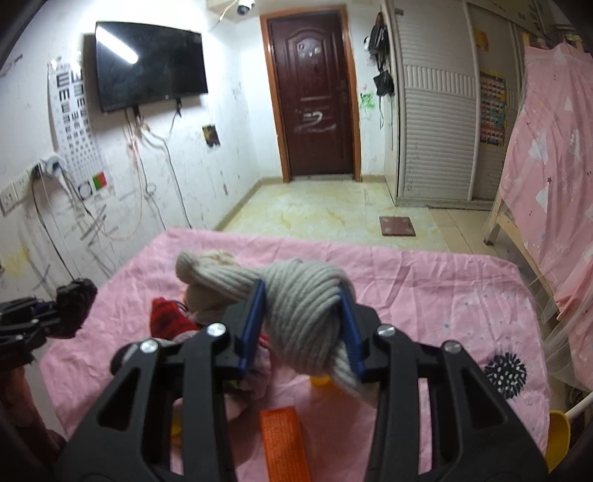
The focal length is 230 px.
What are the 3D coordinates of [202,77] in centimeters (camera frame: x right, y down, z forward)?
(-73.0, -116.6, 129.4)

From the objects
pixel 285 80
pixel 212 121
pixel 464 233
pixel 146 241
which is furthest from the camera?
pixel 285 80

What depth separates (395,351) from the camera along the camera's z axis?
67 millimetres

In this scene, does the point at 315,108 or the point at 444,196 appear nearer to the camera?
the point at 444,196

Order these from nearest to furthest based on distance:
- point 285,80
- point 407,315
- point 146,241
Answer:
point 407,315
point 146,241
point 285,80

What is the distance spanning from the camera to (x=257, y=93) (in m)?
2.13

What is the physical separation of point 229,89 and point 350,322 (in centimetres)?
236.0

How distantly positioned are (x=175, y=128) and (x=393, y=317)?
159.3 centimetres

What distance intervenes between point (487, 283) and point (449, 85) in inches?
73.97

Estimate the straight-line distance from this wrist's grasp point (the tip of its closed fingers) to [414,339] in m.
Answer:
0.12

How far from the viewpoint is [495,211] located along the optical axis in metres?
1.16

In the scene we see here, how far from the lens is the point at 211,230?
1.75 metres

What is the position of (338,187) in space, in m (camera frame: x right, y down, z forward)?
(0.411, -0.492, 2.383)

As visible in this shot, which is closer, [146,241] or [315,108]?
[146,241]

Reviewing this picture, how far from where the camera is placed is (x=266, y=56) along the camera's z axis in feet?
6.16

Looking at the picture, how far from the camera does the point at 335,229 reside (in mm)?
1728

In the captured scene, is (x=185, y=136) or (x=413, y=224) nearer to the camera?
(x=185, y=136)

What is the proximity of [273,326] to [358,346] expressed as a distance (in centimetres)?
4.8

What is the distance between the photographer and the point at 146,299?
9.41 inches

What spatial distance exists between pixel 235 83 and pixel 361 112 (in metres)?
1.33

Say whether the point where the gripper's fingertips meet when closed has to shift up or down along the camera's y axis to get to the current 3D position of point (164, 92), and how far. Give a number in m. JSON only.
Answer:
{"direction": "up", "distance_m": 0.885}

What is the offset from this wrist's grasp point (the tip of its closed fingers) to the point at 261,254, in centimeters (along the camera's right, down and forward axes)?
(-5.1, -0.9, 16.5)

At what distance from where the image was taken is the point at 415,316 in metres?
0.18

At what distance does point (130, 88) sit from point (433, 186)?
2.31 m

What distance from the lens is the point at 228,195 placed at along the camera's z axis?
78.59 inches

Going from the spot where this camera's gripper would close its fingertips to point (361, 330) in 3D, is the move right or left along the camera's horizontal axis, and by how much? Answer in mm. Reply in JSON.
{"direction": "right", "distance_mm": 23}

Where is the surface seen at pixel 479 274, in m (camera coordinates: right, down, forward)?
(0.207, 0.047, 0.201)
